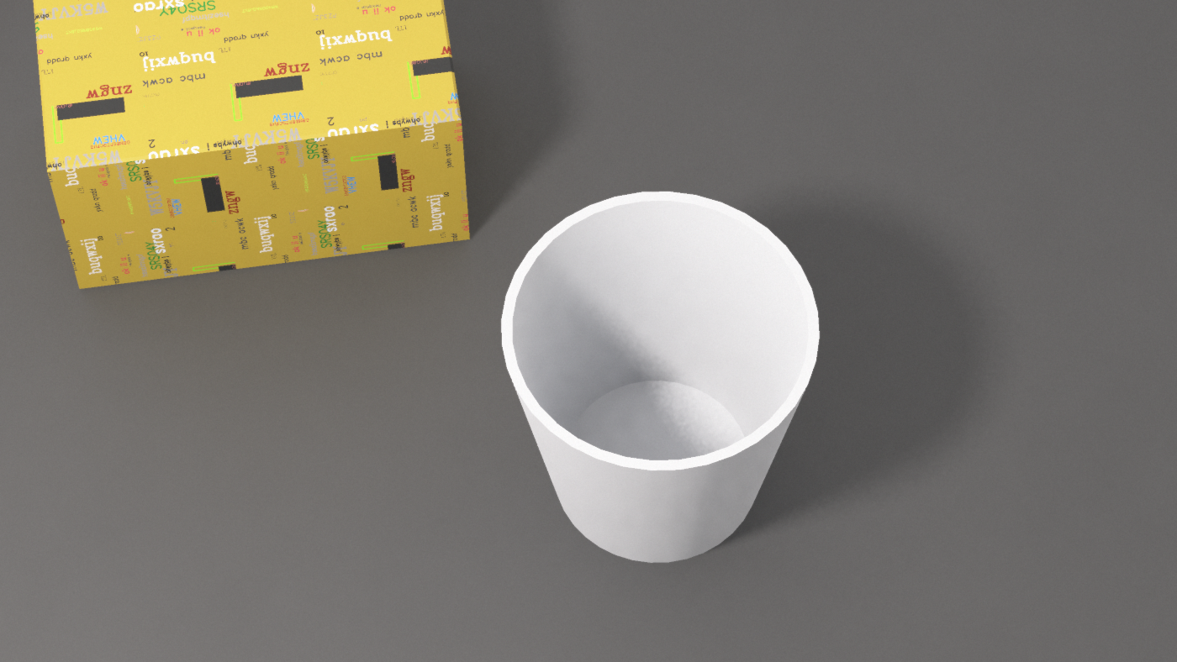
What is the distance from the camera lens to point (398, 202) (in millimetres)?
1059

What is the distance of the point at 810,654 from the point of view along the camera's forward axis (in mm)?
1018

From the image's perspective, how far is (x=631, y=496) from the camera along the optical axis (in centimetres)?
97.2

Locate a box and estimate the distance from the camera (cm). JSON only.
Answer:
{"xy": [247, 132], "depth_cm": 102.0}

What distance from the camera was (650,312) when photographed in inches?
40.54

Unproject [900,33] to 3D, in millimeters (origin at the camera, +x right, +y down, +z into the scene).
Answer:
(101, -96, 1121)

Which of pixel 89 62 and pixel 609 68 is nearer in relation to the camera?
pixel 89 62

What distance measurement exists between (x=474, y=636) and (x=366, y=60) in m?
0.173

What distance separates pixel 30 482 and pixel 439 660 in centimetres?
13.7

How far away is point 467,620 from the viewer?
40.29 inches

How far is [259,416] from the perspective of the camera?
3.465 feet

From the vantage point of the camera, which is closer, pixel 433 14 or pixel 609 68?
pixel 433 14

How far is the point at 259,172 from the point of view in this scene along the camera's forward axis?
1.032 meters

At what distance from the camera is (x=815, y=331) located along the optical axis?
3.176 ft

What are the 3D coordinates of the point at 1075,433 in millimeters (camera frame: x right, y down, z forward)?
(147, 31, 1052)

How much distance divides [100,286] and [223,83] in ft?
0.291

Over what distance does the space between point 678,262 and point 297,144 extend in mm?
118
